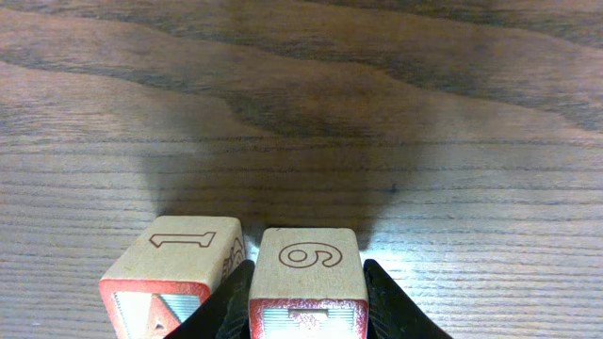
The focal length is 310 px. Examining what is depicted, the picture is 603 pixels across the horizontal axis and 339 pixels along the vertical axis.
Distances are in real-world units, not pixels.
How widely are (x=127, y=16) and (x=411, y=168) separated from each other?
3.47 inches

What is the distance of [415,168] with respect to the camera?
91mm

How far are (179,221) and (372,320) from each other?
0.066 metres

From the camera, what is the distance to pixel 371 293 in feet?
0.244

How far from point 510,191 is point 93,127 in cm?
12.8

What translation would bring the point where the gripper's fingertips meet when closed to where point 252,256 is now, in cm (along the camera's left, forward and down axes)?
(1.7, 1.2, -0.3)

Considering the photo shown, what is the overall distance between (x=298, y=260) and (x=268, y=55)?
56 mm

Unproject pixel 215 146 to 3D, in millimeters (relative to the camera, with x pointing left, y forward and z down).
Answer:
(27, 92, -7)

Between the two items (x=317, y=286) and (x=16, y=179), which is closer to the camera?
(x=317, y=286)

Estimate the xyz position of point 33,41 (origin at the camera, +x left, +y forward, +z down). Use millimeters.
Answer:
(74, 83, -35)

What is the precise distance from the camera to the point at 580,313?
0.109m

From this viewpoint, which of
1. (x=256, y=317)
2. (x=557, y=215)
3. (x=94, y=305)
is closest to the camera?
(x=256, y=317)

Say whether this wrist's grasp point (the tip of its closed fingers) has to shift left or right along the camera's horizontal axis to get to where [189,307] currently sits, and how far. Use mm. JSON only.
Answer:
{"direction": "left", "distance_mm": 28}

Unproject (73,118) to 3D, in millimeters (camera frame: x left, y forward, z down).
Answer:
(69, 91, -16)

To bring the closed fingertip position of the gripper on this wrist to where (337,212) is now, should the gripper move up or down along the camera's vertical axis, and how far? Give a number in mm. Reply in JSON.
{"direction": "up", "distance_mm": 20}

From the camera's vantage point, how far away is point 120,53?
83 mm

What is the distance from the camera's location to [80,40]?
8.2cm

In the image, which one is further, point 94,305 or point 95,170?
point 94,305

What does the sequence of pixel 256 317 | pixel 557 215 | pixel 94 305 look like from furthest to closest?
pixel 94 305 → pixel 557 215 → pixel 256 317

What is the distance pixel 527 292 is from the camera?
0.107m

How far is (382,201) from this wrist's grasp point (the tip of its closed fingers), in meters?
0.035

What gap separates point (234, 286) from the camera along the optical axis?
76 mm

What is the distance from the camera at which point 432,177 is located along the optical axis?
9.2 cm

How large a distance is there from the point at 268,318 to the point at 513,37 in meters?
0.093

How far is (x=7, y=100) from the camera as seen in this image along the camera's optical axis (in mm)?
90

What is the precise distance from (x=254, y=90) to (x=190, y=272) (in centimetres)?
5.1
